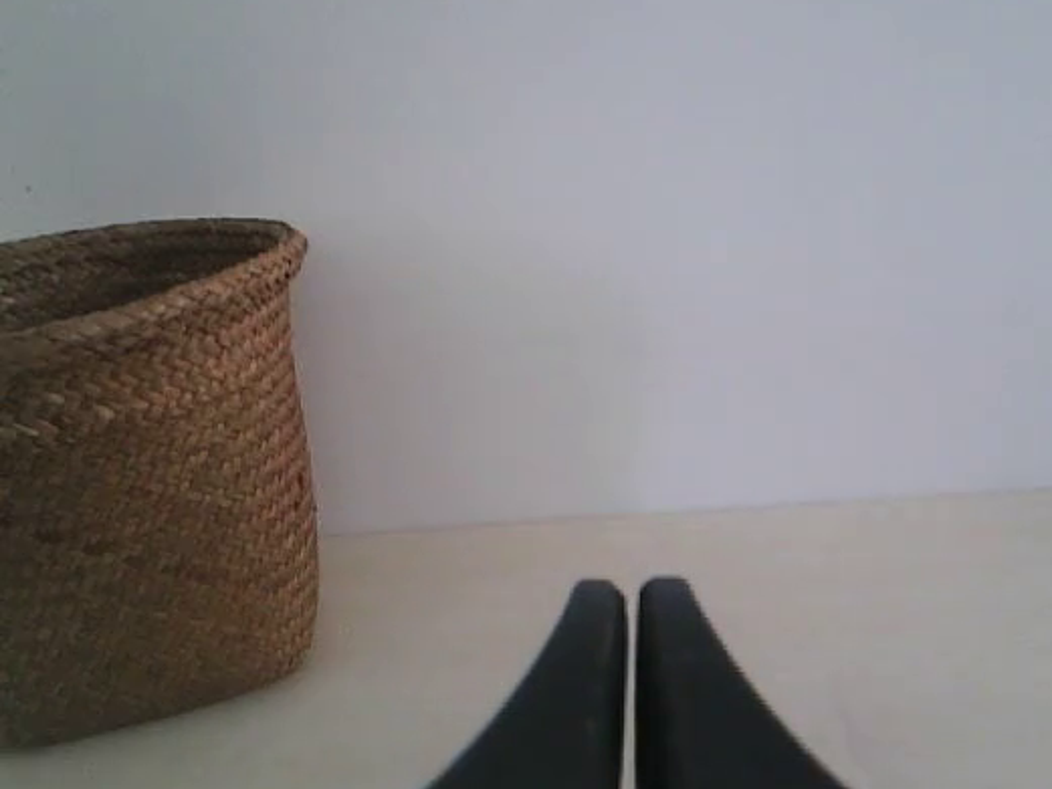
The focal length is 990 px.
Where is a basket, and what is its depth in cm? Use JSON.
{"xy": [158, 539], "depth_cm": 48.6}
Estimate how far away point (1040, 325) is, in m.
0.664
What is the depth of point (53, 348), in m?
0.411
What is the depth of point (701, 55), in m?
0.578
